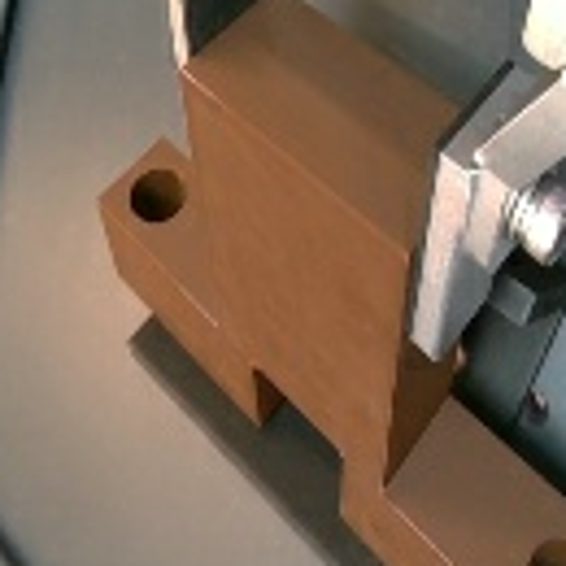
[request] distance from camera to the point at (28, 289)?
[reply] 337 mm
[request] I'm trying to figure out how much farther back the point at (28, 80) is than the point at (415, 507). Any idea?
[reply] 157 mm
[request] What's the 3D distance the point at (28, 289) to the point at (350, 219)?
[reply] 252 mm
[request] I'd like to know which is nearer the camera: the point at (350, 219) or the point at (150, 302).
[reply] the point at (350, 219)
